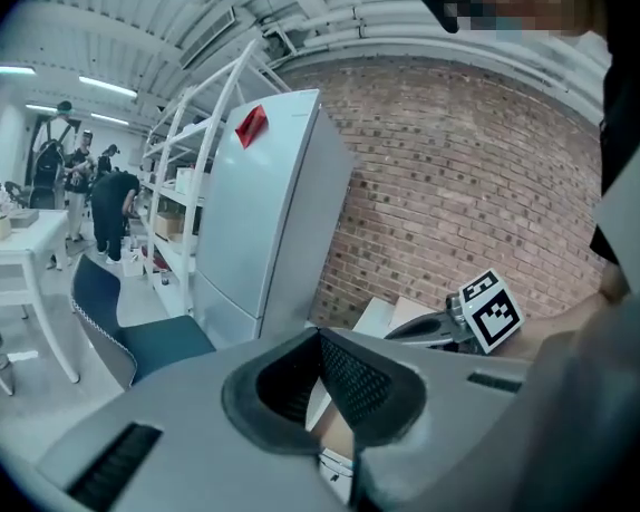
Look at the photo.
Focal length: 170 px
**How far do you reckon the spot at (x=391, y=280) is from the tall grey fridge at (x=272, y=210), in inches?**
roughly 30.0 inches

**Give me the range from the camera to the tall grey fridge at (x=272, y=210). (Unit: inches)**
Somewhere near 20.2 inches.

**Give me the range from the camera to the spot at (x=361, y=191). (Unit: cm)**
Around 96.6 centimeters.

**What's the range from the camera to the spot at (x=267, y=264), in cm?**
About 54.1 centimeters from the camera.

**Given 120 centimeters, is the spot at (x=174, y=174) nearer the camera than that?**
no

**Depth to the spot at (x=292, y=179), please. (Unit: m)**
Around 0.494 meters.

